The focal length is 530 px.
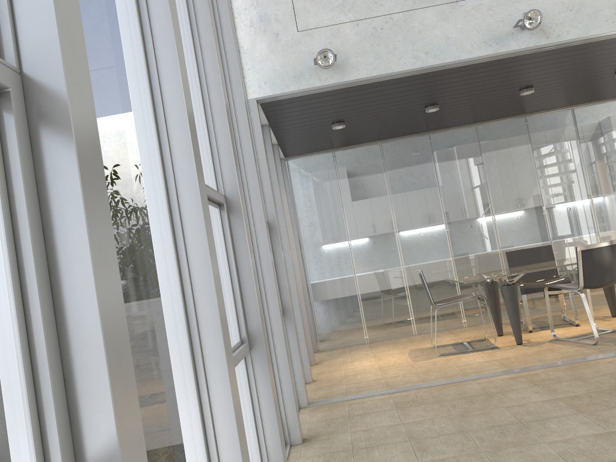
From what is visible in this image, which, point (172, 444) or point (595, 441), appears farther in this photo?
point (595, 441)

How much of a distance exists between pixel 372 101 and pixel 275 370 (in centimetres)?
301

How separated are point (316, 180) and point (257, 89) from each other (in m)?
2.82

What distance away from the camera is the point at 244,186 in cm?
370

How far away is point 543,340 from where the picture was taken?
5.53 m

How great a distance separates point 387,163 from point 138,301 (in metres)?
6.25

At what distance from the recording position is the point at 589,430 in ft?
9.78

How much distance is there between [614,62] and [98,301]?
6043mm

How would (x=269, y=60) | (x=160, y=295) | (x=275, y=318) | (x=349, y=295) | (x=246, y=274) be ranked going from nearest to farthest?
(x=160, y=295) → (x=246, y=274) → (x=275, y=318) → (x=269, y=60) → (x=349, y=295)

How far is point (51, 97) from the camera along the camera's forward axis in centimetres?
96

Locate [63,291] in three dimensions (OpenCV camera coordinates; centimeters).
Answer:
(-43, 11, 94)

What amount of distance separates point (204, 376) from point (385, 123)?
5.08 meters

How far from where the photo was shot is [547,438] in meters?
2.98

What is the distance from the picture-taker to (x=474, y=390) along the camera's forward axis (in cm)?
416

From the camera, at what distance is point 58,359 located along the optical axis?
0.92 metres

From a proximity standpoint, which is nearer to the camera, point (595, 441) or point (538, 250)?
point (595, 441)

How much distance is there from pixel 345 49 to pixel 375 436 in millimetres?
3164

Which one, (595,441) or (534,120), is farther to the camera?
(534,120)

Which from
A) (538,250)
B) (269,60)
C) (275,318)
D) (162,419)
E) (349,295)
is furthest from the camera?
(349,295)

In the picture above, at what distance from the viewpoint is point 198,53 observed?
2.83 meters

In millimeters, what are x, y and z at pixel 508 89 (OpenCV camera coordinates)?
(2198, -1546, 5846)

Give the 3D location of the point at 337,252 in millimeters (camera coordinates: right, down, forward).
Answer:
(400, 301, 7307)

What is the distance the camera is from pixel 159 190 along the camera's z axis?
70.4 inches
